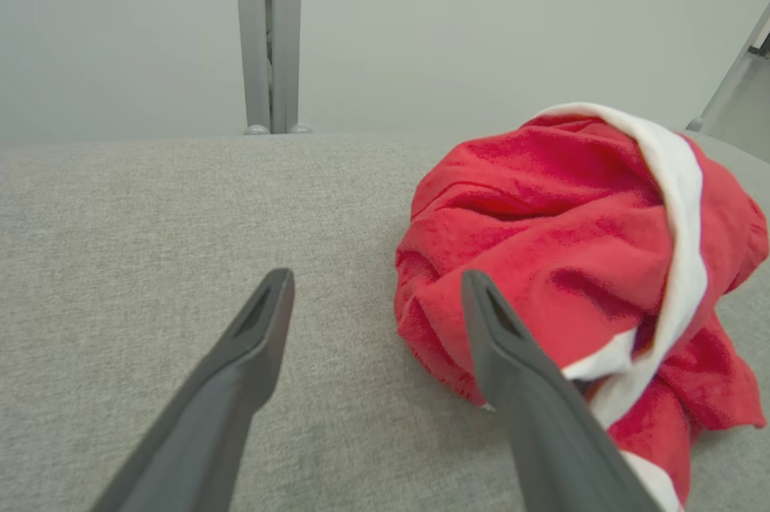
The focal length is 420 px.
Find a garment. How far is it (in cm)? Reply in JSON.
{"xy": [667, 217], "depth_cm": 13.4}
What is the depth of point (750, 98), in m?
2.337
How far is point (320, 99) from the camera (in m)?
0.616
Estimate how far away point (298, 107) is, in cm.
61.4
